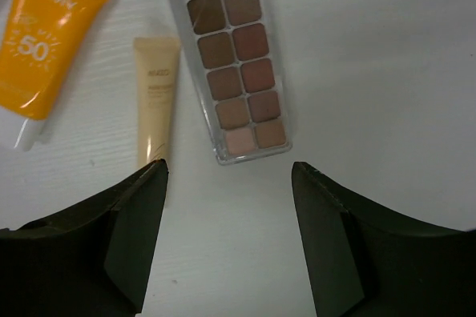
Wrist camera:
The long brown eyeshadow palette is not as close as the beige tube near (155, 105) to which side edge of the photo, left or right?
=> Left.
From the camera's view, which side of the beige tube near (155, 105) should I push, right or left, to slide it toward the orange tube near (42, 45)?
=> Right.
After a horizontal mirror of the image, is the orange tube near (42, 45) found to the left or right of the long brown eyeshadow palette?
=> Right.
After a quarter turn clockwise of the image, which of the beige tube near (155, 105) or the long brown eyeshadow palette lies closer to the left edge?
=> The beige tube.
